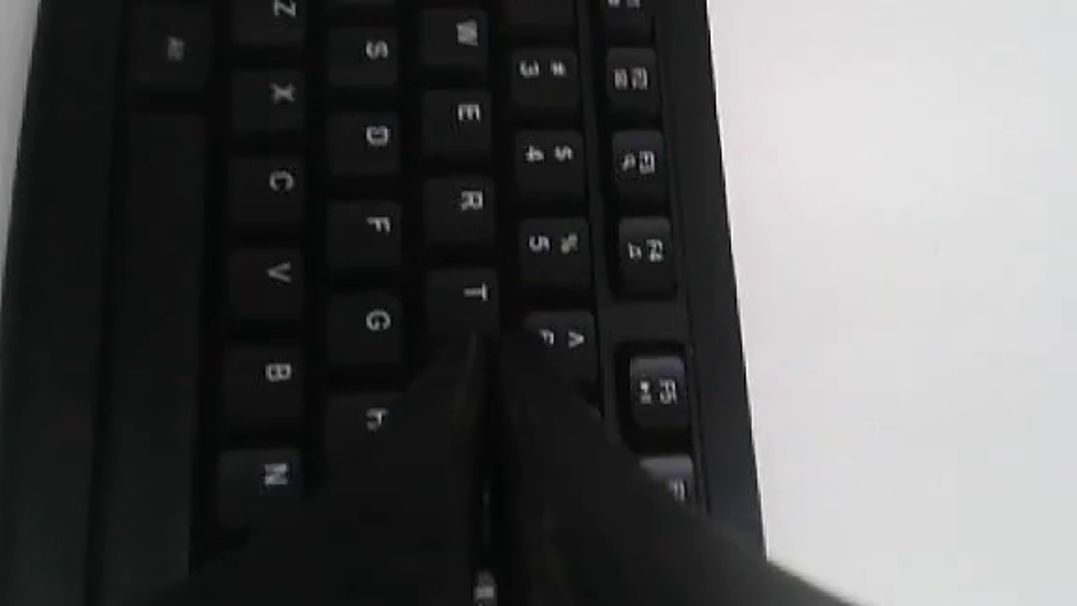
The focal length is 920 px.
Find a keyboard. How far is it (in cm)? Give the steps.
Location: (373, 94)
Edge pixels: (9, 238), (720, 165)
Span in pixels = sqrt((720 - 9)^2 + (238 - 165)^2) = 715 px
Real span: about 14.6 cm
Distance = focal length * real span / span in pixels = 920 * 14.6 / 715 = 18.8 cm
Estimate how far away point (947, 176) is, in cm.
22.6
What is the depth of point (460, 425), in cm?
8.9
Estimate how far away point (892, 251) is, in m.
0.220
